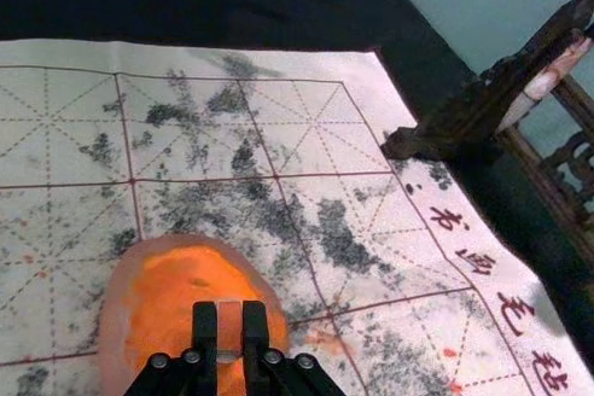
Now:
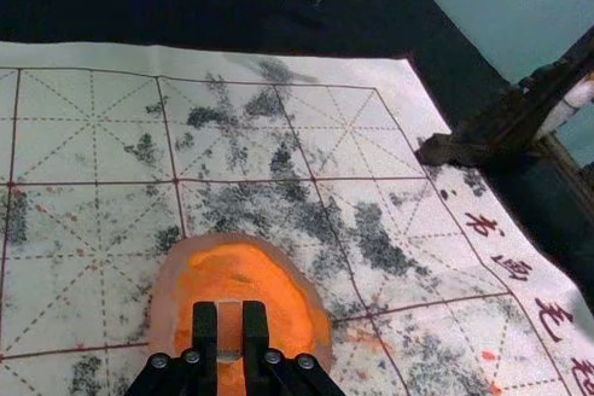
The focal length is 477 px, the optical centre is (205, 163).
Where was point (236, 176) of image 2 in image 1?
[195, 175]
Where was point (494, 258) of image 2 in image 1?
[458, 253]
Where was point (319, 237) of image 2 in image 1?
[280, 236]
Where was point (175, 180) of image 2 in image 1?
[132, 181]
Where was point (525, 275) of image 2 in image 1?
[488, 269]
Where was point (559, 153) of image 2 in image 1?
[521, 146]
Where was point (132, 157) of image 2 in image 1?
[87, 158]
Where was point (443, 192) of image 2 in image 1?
[408, 186]
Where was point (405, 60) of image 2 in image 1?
[372, 53]
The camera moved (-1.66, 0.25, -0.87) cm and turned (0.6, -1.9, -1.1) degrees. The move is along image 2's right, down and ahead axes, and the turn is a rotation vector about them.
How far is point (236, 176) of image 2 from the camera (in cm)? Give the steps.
Same point in image 1: (195, 175)
Lens distortion: small
With the camera's turn undone = (195, 175) rotated by (-0.6, 1.9, 1.1) degrees = (211, 180)
Parallax in x = 211 - 236 = -25 px
Pixels from centre = 211 - 205 = 6 px
Depth = (focal length * move right - pixels from centre * move ahead) / parallax = (477 * (-1.66) - 6 * (-0.87)) / (-25) = (-791.82 - (-5.22)) / (-25) = -786.6 / (-25) = 31.5 cm
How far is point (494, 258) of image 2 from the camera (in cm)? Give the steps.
Same point in image 1: (458, 253)
Lens distortion: small
With the camera's turn undone = (458, 253) rotated by (-0.6, 1.9, 1.1) degrees = (477, 265)
Parallax in x = 477 - 494 = -17 px
Pixels from centre = 477 - 205 = 272 px
Depth = (focal length * move right - pixels from centre * move ahead) / parallax = (477 * (-1.66) - 272 * (-0.87)) / (-17) = (-791.82 - (-236.64)) / (-17) = -555.18 / (-17) = 32.7 cm
